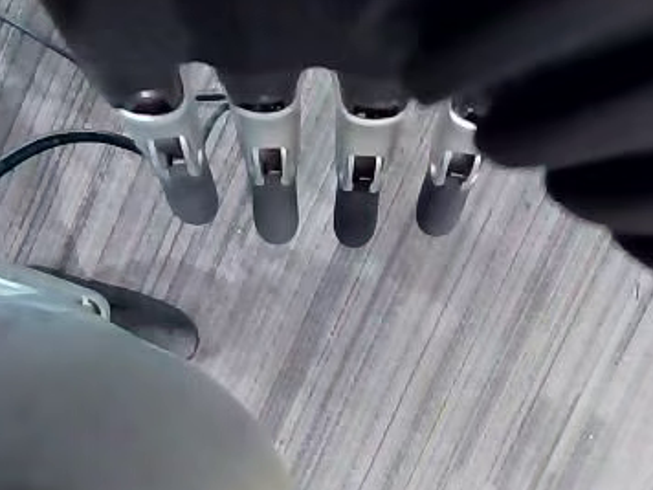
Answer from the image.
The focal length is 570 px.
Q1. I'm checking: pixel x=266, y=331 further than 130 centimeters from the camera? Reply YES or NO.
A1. NO

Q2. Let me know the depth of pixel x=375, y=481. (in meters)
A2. It's about 0.599 meters away.

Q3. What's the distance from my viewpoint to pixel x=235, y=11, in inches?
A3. I'd estimate 3.0 inches.

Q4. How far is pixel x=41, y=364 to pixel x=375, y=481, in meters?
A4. Somewhere around 0.542 meters.

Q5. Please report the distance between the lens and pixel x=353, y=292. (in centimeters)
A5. 58.7 centimeters or so.

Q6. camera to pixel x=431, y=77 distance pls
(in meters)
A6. 0.067 meters, roughly.

